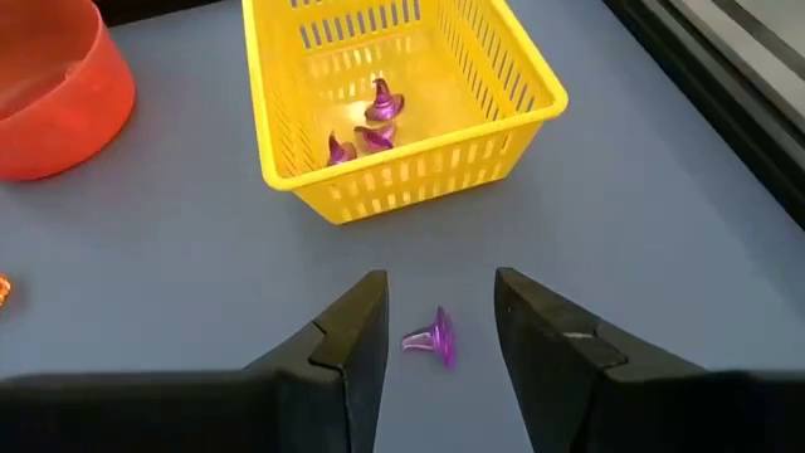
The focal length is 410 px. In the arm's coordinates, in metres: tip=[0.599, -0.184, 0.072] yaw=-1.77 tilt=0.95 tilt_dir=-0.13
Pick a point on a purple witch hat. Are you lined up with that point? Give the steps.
Purple witch hat: pixel (432, 339)
Spot straight below the gripper: (441, 362)
Error right in the image ≈ -0.004 m
Error up in the image ≈ 0.008 m
Image right, in the arm's axes = (cos(yaw), sin(yaw)) = (cos(-1.77), sin(-1.77)) = (-0.198, -0.980)
Image up, in the arm's axes = (-sin(yaw), cos(yaw)) = (0.980, -0.198)
Move = error right * image right + error up * image up = -0.004 * (-0.198, -0.980) + 0.008 * (0.980, -0.198) = (0.009, 0.002) m
Goal = tip + move = (0.599, -0.184) + (0.009, 0.002) = (0.608, -0.182) m
Length of the move = sqrt(0.009^2 + 0.002^2) = 0.009 m
Lined up (within 0.02 m)? 0.009 < 0.02, so yes
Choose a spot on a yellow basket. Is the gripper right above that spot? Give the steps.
Yellow basket: pixel (401, 107)
Spot straight below the gripper: (441, 362)
Error right in the image ≈ -0.014 m
Error up in the image ≈ 0.134 m
Image right, in the arm's axes = (cos(yaw), sin(yaw)) = (cos(-1.77), sin(-1.77)) = (-0.198, -0.980)
Image up, in the arm's axes = (-sin(yaw), cos(yaw)) = (0.980, -0.198)
Move = error right * image right + error up * image up = -0.014 * (-0.198, -0.980) + 0.134 * (0.980, -0.198) = (0.134, -0.013) m
Goal = tip + move = (0.599, -0.184) + (0.134, -0.013) = (0.733, -0.197) m
Length of the move = sqrt(0.134^2 + (-0.013)^2) = 0.135 m
Lined up (within 0.02 m)? 0.135 >= 0.02, so no
